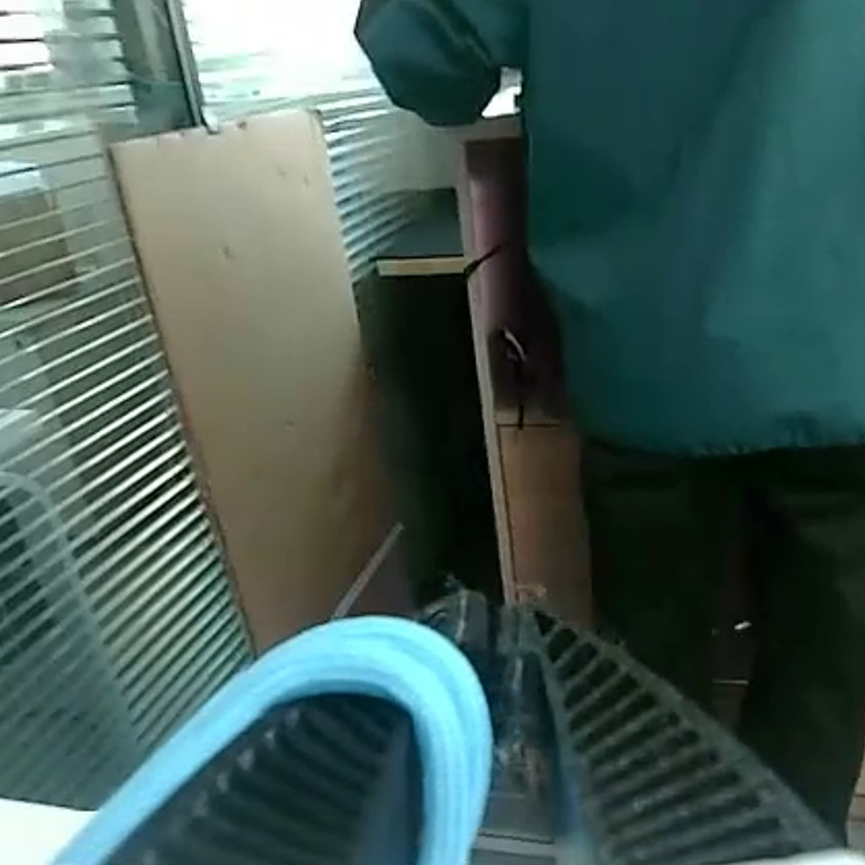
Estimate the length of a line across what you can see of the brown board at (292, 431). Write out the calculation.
Real size ≈ 65.1 cm
Edges: (213, 133), (337, 601)
Apparent size = √((337 − 213)² + (601 − 133)²) = 484 px
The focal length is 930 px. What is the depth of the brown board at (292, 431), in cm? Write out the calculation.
Distance = focal length × real size ÷ apparent size = 930 × 65.1 ÷ 484 = 125.1 cm
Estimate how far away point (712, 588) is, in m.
0.94
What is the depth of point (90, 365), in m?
0.92
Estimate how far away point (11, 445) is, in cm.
83.5
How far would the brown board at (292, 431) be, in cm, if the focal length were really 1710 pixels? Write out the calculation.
Distance = focal length × real size ÷ apparent size = 1710 × 65.1 ÷ 484 = 230.0 cm
